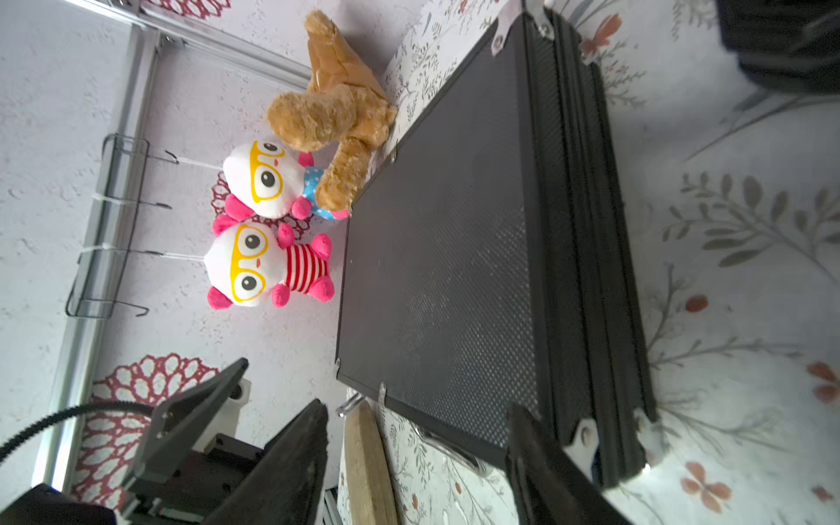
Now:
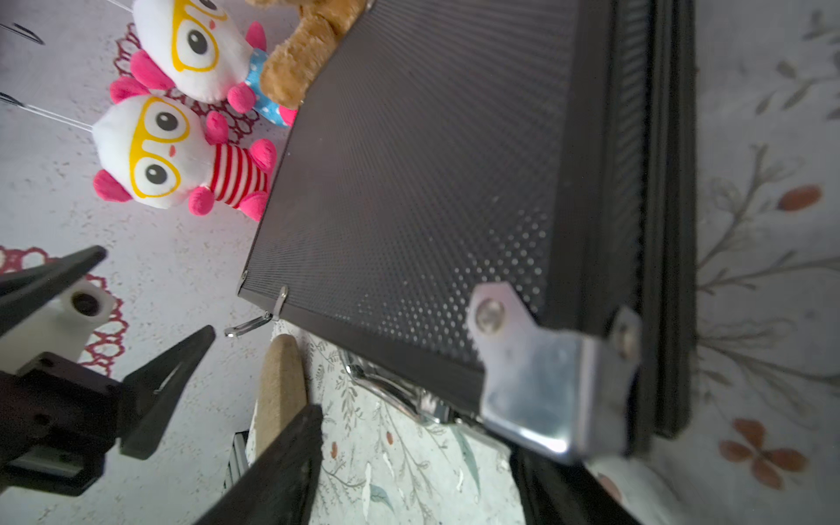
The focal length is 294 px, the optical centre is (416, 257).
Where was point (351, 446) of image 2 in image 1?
[429, 497]
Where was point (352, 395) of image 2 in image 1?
[422, 451]
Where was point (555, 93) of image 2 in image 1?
[511, 278]
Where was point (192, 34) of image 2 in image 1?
[264, 175]
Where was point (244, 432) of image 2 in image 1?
[333, 489]
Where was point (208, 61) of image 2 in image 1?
[276, 190]
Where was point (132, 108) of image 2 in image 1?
[229, 238]
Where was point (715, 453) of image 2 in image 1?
[679, 488]
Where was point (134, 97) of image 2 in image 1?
[229, 228]
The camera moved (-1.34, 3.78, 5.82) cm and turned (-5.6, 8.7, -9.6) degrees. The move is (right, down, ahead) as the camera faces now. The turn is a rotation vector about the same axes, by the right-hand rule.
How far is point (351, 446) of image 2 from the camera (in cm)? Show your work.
Match in image 1: (429, 497)
Lens distortion: small, but non-square pixels can throw off triangulation
Depth by eye ≈ 22.5 cm
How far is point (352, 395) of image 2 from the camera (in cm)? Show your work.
Match in image 1: (422, 451)
Lens distortion: small, but non-square pixels can throw off triangulation
Depth by eye ≈ 24.0 cm
